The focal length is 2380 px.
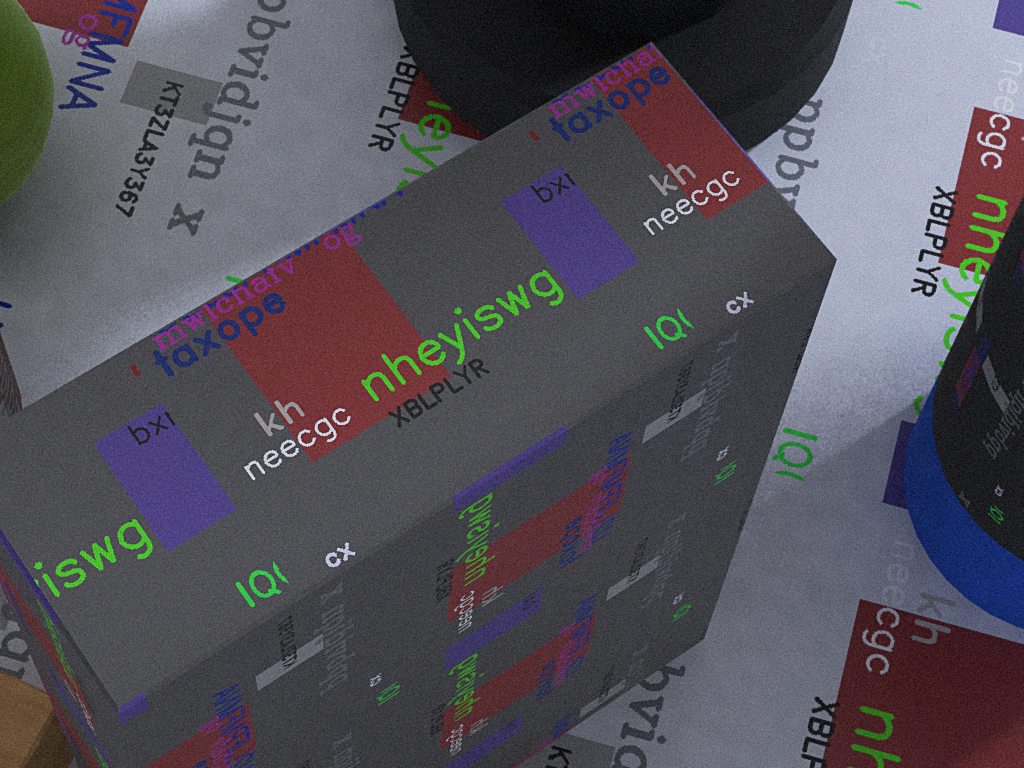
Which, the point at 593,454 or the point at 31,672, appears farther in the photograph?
the point at 31,672

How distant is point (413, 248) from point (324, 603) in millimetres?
69

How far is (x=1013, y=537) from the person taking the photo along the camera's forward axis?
61.0cm

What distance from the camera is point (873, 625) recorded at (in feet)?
2.130

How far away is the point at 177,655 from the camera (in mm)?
410

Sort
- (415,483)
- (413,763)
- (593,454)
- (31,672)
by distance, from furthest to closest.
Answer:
(31,672)
(413,763)
(593,454)
(415,483)

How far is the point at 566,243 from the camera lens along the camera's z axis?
0.448 metres

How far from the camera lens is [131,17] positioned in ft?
2.372

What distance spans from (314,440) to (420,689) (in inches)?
3.94

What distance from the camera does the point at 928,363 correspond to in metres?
0.684

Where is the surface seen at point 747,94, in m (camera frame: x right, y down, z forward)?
(0.067, -0.083, 0.681)

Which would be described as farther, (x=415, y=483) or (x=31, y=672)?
(x=31, y=672)

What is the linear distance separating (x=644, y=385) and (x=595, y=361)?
0.033ft

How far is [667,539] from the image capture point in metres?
0.537

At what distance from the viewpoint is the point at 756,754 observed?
0.632 metres

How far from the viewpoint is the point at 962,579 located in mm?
648

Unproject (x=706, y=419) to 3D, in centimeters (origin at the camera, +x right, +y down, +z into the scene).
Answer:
(3.9, 0.7, 48.1)

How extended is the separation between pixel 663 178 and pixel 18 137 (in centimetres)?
25.6

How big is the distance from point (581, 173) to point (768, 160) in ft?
0.872

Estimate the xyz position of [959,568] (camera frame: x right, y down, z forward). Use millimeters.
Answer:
(121, 50, 645)

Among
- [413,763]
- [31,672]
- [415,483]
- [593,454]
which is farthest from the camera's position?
[31,672]

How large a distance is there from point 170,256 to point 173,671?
0.971 feet
